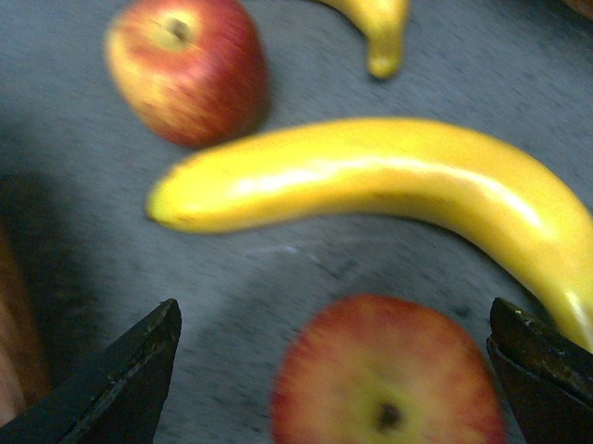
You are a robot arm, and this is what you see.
To grab the banana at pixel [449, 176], should the gripper head left or right in the camera's view?
Answer: right
If this photo were turned upside down, which would then appear higher in it: the banana or the apple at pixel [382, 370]?
Answer: the apple
Does the banana fail to be farther from the camera than the apple?
Answer: no
Would the banana be in the half of this photo touching the neighbouring image if the neighbour went on the right?
Answer: yes
Suppose someone stood far beyond both objects, looking straight back toward the camera. Which would be nearer to them, the apple or the banana?
Answer: the banana
